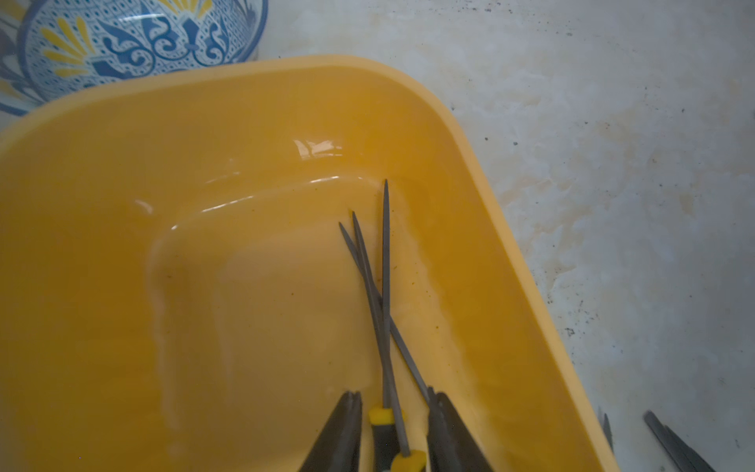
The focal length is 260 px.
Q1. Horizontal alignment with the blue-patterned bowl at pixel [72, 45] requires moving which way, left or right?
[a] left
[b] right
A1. [a]

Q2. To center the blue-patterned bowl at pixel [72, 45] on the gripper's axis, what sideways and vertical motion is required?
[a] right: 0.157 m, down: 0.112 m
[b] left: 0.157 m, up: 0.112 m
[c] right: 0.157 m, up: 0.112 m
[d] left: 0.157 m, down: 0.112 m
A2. [b]

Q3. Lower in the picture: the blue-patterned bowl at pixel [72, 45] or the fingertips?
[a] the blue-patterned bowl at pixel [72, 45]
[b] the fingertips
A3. [b]

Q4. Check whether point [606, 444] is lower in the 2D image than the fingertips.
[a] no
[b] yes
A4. [b]

